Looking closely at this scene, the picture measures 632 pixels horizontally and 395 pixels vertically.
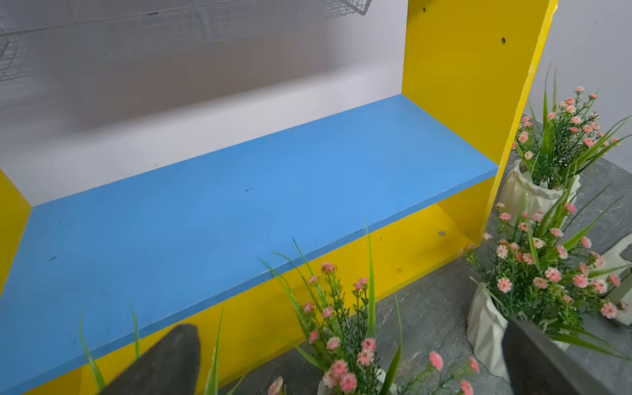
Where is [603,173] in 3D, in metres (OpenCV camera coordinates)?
(0.510, -0.040, 0.526)

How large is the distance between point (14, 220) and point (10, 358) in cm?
14.1

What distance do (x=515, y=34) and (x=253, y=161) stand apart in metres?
0.31

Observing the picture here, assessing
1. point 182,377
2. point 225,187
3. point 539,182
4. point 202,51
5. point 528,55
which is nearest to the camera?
point 182,377

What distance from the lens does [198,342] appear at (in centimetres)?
10.3

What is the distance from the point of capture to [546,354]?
7.8 centimetres

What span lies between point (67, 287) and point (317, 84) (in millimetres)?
484

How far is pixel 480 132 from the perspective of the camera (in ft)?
1.19

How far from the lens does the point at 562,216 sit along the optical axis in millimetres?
275

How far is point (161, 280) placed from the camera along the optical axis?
30.3cm

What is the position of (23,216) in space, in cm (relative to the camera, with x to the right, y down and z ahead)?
(-30.1, 1.5, 36.8)

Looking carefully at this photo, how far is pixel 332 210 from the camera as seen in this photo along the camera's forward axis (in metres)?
0.34

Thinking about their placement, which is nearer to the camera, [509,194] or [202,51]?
[509,194]

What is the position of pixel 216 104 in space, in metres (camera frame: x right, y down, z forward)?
(-0.176, -0.159, 0.583)

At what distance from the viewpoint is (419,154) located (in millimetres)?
382

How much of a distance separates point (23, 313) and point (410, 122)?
17.06 inches

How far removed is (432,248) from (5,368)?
0.43 metres

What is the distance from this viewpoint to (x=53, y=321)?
28.9 centimetres

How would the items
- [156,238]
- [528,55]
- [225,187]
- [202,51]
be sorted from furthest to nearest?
[202,51]
[225,187]
[156,238]
[528,55]

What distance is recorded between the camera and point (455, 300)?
408 mm

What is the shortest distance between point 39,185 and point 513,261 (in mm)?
673

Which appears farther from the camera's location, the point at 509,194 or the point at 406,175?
the point at 509,194

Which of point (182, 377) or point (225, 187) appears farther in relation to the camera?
point (225, 187)
